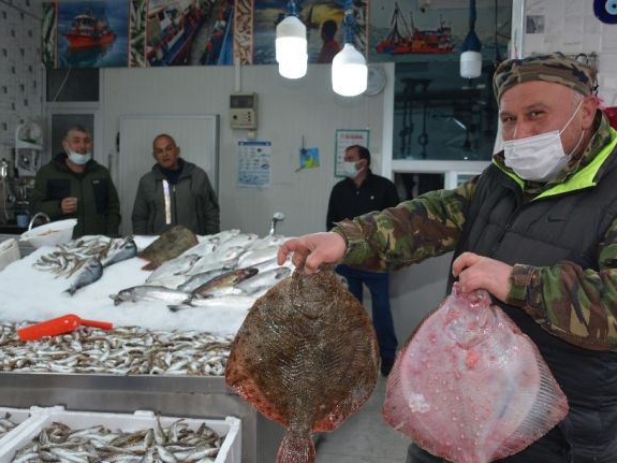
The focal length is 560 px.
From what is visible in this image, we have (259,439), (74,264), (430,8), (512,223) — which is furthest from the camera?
(430,8)

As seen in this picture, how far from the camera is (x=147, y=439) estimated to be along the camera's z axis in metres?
2.08

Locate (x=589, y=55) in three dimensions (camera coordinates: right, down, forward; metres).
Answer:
(1.59, -0.99, 3.17)

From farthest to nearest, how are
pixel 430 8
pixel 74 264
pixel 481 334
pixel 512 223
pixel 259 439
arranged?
pixel 430 8 > pixel 74 264 > pixel 259 439 > pixel 512 223 > pixel 481 334

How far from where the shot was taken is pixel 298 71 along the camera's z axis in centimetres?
457

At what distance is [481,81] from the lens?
7.52 meters

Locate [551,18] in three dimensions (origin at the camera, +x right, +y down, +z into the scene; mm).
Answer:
(1394, -1222, 3227)

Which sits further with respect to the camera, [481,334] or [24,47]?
[24,47]

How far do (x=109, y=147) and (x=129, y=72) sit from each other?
119 cm

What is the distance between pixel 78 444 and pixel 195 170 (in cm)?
446

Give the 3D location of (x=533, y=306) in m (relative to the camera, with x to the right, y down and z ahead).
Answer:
(0.55, 0.18, 1.38)

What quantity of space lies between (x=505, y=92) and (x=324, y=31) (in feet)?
21.9

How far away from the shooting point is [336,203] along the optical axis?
6328mm

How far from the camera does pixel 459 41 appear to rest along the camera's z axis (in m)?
7.54

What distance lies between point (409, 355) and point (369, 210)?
15.4 feet

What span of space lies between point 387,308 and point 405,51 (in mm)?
3776

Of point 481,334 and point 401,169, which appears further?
point 401,169

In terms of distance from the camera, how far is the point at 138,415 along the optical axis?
7.23ft

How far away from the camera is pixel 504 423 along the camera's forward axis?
142cm

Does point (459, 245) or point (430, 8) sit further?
point (430, 8)

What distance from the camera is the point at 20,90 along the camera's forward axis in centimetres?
851

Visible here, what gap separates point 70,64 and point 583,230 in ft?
29.5

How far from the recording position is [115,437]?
2111 mm
